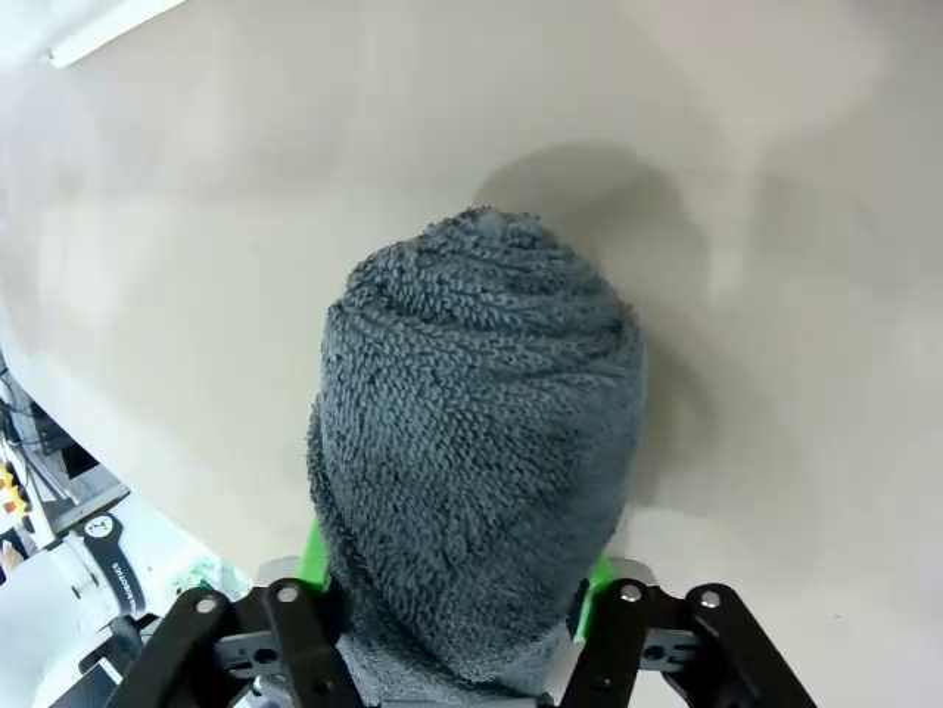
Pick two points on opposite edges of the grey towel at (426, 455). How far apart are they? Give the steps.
Actual span ≈ 6.8 cm
Edges: (308, 437), (625, 487)
Span in pixels = √((625 − 308)² + (487 − 437)²) = 321 px
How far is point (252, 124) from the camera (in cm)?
17.7
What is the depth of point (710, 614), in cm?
8.8
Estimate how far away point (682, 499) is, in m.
0.148
